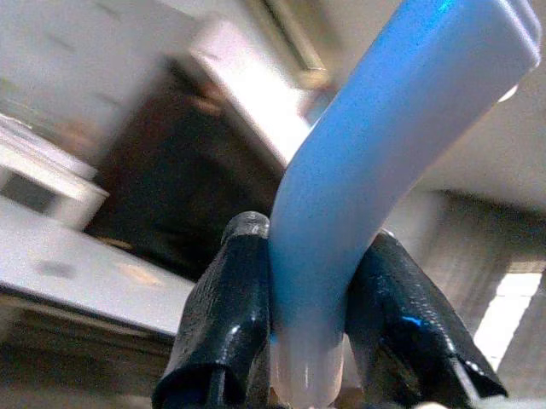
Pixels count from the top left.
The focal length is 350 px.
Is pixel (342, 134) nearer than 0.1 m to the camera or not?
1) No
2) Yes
2
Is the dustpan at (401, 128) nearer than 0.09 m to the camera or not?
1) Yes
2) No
1
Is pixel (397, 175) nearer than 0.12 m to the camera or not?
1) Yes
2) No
1
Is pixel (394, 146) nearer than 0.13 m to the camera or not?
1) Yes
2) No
1
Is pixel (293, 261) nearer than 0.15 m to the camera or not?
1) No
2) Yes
2
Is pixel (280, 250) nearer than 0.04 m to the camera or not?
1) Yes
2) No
2
